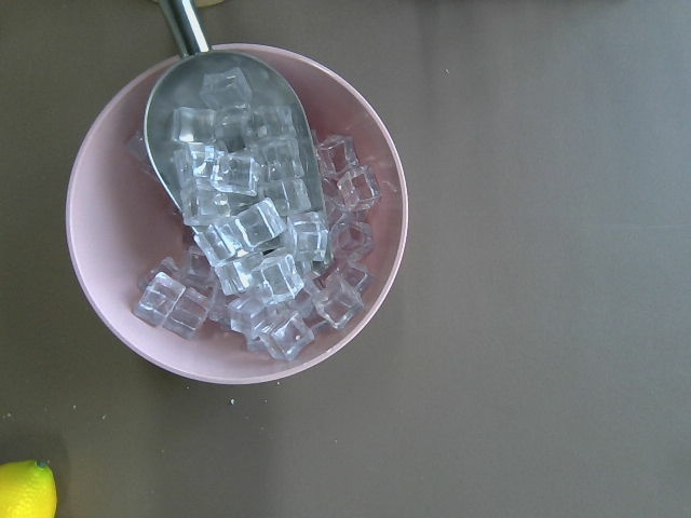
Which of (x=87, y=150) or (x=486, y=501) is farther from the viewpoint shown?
(x=486, y=501)

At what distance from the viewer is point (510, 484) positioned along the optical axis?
0.374m

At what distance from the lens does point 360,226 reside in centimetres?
34.1

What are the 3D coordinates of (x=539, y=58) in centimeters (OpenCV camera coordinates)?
(15.1, -15.6, 39.1)

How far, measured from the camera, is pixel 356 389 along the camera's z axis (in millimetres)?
378

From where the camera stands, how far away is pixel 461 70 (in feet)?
1.282

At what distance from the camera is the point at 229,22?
0.395 m

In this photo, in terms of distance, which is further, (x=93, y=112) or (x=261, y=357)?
(x=93, y=112)

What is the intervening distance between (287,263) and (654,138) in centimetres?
30.5

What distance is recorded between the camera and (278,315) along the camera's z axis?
0.303m

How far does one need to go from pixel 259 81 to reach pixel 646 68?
12.01 inches

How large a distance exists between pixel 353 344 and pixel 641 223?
9.46 inches

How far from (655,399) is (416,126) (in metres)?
0.276

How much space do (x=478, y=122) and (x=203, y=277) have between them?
0.238 metres

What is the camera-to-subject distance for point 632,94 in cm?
38.9

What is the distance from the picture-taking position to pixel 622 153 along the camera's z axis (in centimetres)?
38.6

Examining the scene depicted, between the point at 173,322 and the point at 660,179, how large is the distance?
37.4 cm

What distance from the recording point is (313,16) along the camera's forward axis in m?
0.394

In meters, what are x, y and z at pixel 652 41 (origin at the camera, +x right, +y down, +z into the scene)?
(0.241, -0.170, 0.391)

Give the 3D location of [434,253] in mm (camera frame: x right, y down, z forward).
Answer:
(67, -3, 383)

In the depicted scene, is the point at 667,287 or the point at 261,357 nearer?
the point at 261,357
